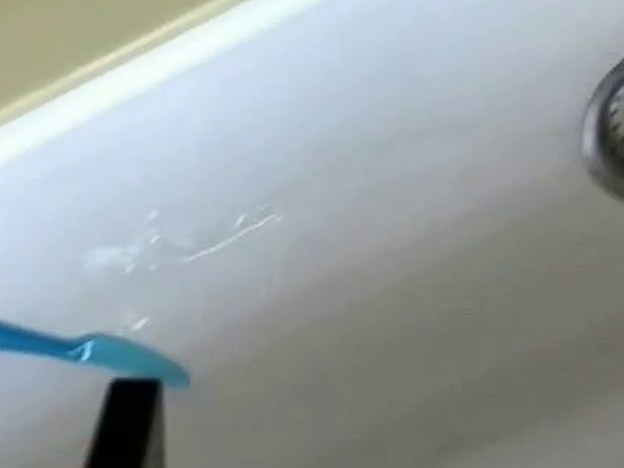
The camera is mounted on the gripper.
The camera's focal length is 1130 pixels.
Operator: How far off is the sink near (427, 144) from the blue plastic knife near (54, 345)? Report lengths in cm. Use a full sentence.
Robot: The direct distance between the blue plastic knife near (54, 345) and the sink near (427, 144) works out to 26.6 cm.
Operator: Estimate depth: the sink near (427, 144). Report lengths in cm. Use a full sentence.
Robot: The distance between the lens and the sink near (427, 144) is 70.6 cm.
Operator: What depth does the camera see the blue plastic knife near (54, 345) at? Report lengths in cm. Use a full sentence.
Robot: The depth of the blue plastic knife near (54, 345) is 71.3 cm.
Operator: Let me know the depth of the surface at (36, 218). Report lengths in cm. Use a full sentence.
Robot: The depth of the surface at (36, 218) is 67.9 cm.
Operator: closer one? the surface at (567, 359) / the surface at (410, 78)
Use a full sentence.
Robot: Looking at the surface at (567, 359) and the surface at (410, 78), what sits nearer the lens is the surface at (410, 78).
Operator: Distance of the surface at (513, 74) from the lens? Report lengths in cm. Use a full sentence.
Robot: The distance between the lens and the surface at (513, 74) is 69.9 cm.
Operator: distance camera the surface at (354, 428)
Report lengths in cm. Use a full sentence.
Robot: The z-distance from the camera to the surface at (354, 428) is 78.4 cm.
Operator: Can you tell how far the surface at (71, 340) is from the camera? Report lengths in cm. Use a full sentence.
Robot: The distance between the lens and the surface at (71, 340) is 71.6 cm.
